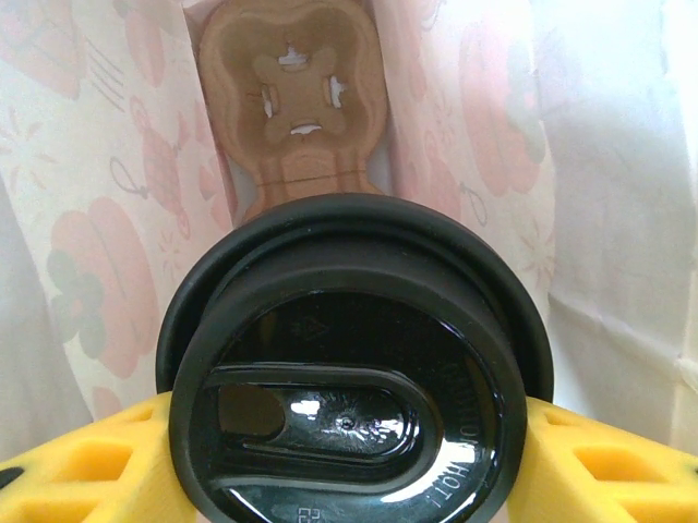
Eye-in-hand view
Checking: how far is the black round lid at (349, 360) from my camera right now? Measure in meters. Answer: ~0.077 m
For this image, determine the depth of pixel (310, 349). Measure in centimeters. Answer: ~7.7 cm
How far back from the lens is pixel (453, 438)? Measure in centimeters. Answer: ~7.7 cm
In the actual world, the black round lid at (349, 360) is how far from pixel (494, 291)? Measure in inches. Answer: ~1.3 in
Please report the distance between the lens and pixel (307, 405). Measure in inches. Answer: ~3.1 in
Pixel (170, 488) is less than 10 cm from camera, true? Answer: yep
